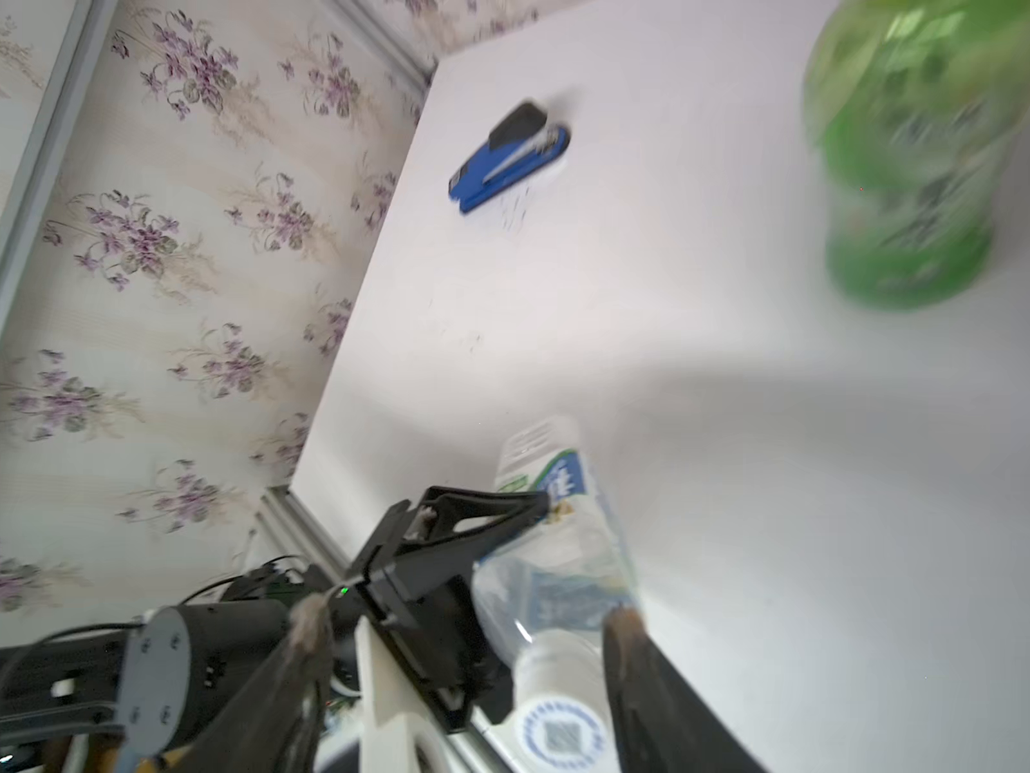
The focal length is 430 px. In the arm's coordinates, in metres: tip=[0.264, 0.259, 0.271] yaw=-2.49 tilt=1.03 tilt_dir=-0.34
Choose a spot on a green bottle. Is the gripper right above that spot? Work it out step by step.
Green bottle: pixel (914, 167)
Where the gripper would land: (740, 577)
Offset right in the picture: about 0.110 m
Offset up in the picture: about 0.143 m
Picture right, in the arm's axes = (cos(yaw), sin(yaw)) = (cos(-2.49), sin(-2.49)) = (-0.795, -0.606)
Picture up, in the arm's axes = (-sin(yaw), cos(yaw)) = (0.606, -0.795)
Move = offset right * picture right + offset up * picture up = 0.110 * (-0.795, -0.606) + 0.143 * (0.606, -0.795) = (-0.001, -0.180) m
Goal = tip + move = (0.264, 0.259) + (-0.001, -0.180) = (0.263, 0.079) m
Length of the move = sqrt((-0.001)^2 + (-0.180)^2) = 0.180 m
Lined up (within 0.02 m)? 0.180 >= 0.02, so no
